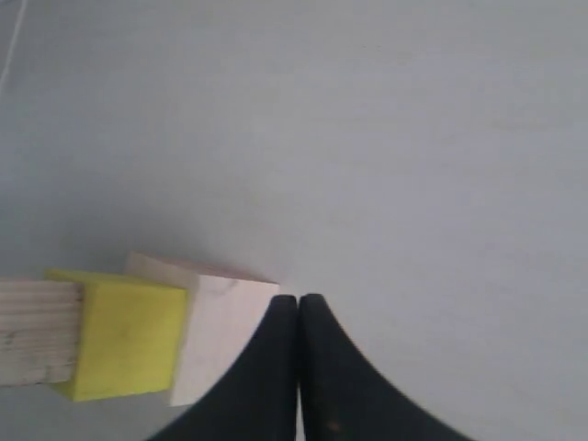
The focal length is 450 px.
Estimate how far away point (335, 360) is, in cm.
8.4
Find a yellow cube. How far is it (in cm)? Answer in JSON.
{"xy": [131, 314], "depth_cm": 25.7}
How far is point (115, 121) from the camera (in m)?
0.535
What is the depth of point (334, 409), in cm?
6.8
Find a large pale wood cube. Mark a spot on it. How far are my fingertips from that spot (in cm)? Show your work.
Where the fingertips would meet: at (298, 330), depth ≈ 12.0 cm
Large pale wood cube: at (39, 310), depth ≈ 22.1 cm
Forward = object depth − fingertip depth = 22.1 − 12.0 = 10.1 cm
Right of the fingertips ≈ -12.4 cm
Down from the fingertips ≈ 1.8 cm
Straight-line distance = √(forward² + right² + down²) = √(10.1² + (-12.4)² + 1.8²) = 16.1 cm
